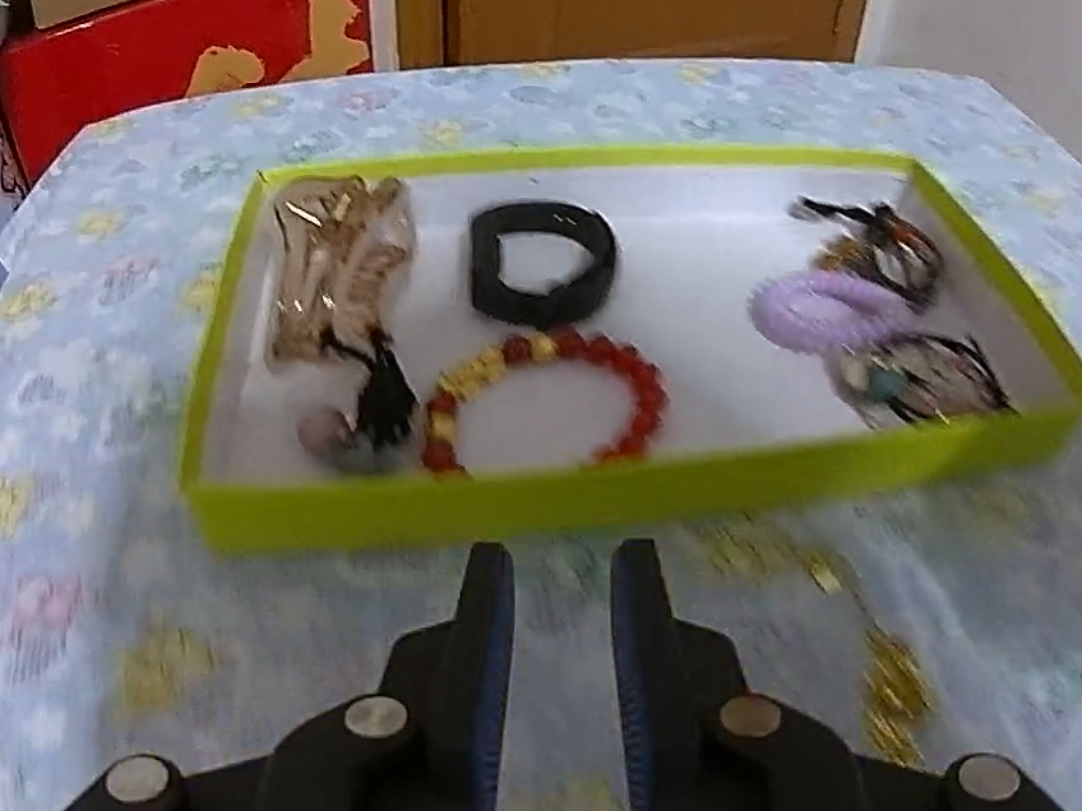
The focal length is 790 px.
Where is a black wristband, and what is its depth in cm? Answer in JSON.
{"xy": [494, 299], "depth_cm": 25.9}
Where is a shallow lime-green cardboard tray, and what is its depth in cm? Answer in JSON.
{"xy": [416, 506], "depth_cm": 18.9}
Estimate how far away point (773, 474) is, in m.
0.203
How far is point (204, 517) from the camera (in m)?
0.183
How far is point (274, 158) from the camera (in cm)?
34.9
